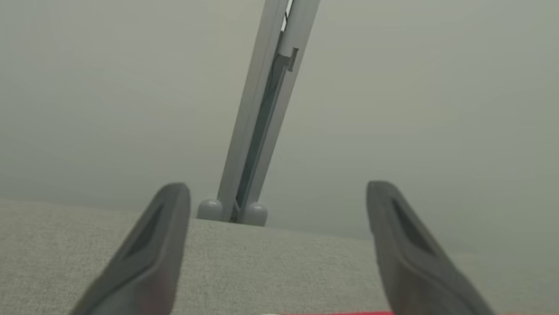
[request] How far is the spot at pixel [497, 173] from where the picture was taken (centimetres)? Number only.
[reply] 77.7
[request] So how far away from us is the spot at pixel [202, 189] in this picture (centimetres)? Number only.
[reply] 68.9
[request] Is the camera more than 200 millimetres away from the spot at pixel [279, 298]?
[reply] yes
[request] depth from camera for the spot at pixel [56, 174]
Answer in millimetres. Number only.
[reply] 639
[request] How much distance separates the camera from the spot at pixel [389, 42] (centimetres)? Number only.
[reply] 65.2
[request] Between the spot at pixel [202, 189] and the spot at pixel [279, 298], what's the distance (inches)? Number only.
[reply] 15.2
